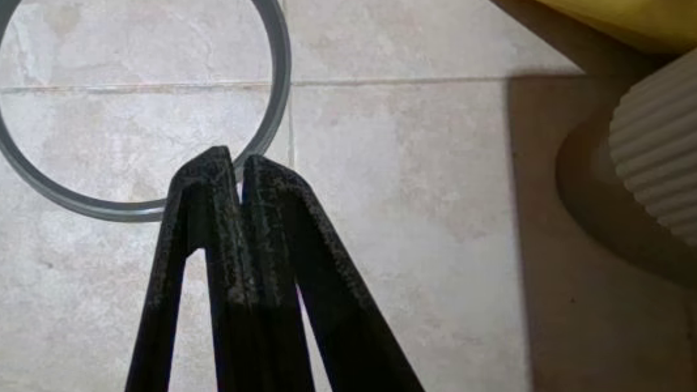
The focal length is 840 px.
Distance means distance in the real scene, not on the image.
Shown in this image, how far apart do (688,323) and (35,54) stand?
1.860ft

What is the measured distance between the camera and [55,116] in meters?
0.656

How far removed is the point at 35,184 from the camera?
643mm

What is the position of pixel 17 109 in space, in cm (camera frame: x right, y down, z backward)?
(-27.1, -7.3, -65.1)

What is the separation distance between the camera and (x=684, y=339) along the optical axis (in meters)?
0.720

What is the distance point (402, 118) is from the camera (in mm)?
710

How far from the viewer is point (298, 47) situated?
27.71 inches

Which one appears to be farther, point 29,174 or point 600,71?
point 600,71

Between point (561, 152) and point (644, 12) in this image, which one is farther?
point (561, 152)

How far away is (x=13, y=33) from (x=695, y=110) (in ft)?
1.636

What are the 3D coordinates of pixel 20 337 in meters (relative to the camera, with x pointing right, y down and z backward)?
(-0.258, 0.112, -0.621)

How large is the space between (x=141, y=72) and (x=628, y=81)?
402 millimetres

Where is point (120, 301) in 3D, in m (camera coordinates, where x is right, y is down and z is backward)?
(-0.181, 0.083, -0.641)

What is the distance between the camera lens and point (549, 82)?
2.422ft

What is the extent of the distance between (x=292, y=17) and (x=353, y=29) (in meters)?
0.052

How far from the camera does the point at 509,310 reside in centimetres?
69.9

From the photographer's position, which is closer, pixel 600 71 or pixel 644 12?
pixel 644 12

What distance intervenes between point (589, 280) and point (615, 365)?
68mm

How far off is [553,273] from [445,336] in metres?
0.101

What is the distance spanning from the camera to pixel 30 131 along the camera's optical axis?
0.650 metres

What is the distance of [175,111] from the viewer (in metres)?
0.676
